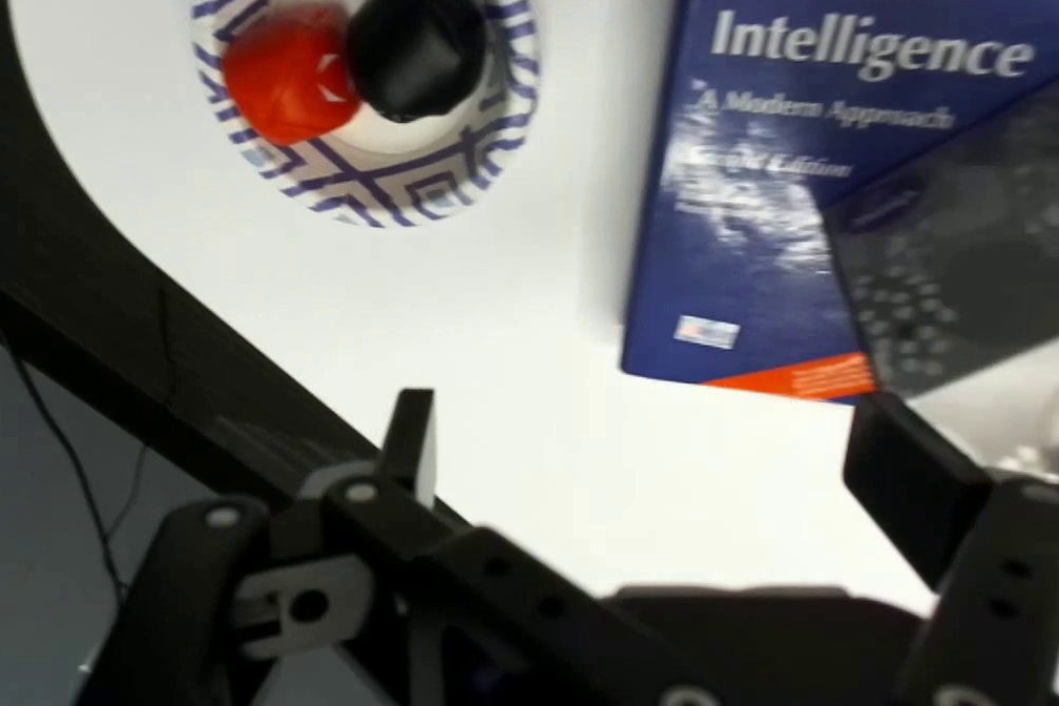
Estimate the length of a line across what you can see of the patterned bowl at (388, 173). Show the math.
Physical span ≈ 14.7 cm
Opposite edges: (205, 88), (537, 88)
Span in the image = 537 - 205 = 332 px
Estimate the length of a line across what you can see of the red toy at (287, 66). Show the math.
Physical span ≈ 5.1 cm
Opposite edges: (278, 16), (302, 139)
Span in the image = √((302 - 278)² + (139 - 16)²) = 125 px
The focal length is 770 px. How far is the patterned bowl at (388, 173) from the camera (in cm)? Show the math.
Depth = focal length · physical span / span in the image = 770 · 14.7 / 332 = 34.1 cm
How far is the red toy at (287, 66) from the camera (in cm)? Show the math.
Depth = focal length · physical span / span in the image = 770 · 5.1 / 125 = 31.4 cm
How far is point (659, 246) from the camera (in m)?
0.34
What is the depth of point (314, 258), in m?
0.43
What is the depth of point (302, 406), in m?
1.60
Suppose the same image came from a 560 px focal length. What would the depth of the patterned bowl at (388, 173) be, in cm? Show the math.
Depth = focal length · physical span / span in the image = 560 · 14.7 / 332 = 24.8 cm
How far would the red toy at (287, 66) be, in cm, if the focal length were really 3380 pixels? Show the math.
Depth = focal length · physical span / span in the image = 3380 · 5.1 / 125 = 137.9 cm
